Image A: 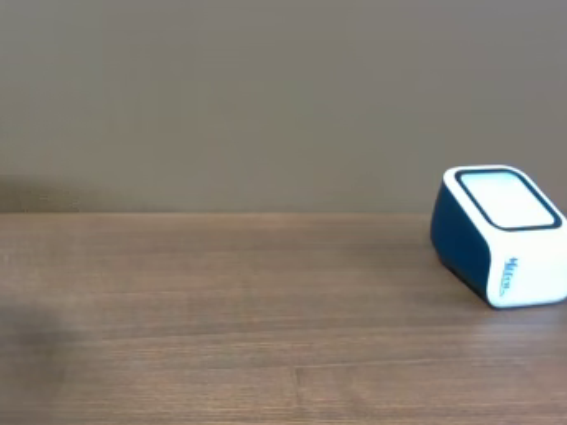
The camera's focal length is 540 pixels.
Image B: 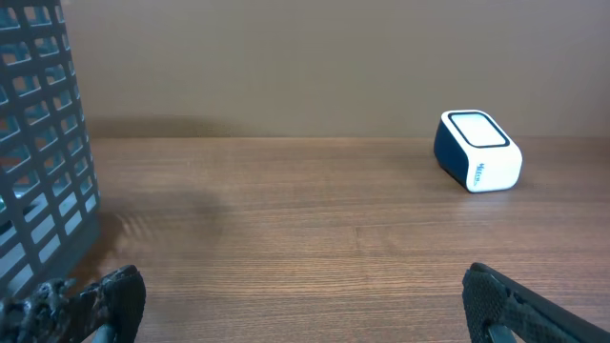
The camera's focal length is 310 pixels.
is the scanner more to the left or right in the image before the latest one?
right
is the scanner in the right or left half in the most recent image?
right
